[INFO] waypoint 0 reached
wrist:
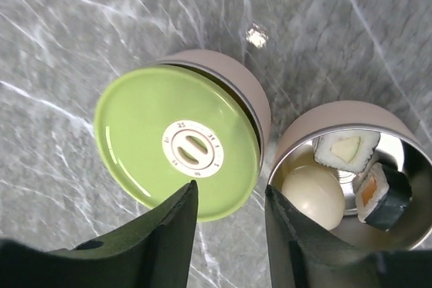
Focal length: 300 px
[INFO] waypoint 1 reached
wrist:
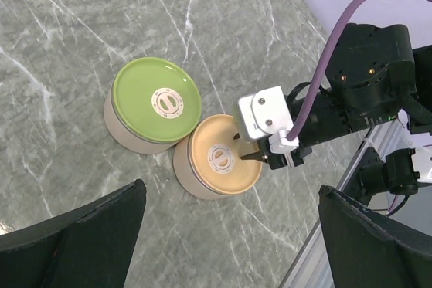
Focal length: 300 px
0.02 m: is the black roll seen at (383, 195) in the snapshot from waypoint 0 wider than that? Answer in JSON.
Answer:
{"estimate": true}
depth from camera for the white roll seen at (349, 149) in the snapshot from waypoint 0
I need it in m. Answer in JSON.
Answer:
{"estimate_m": 0.224}
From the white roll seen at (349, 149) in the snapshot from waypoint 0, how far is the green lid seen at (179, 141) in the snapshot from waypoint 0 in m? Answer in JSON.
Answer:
{"estimate_m": 0.124}
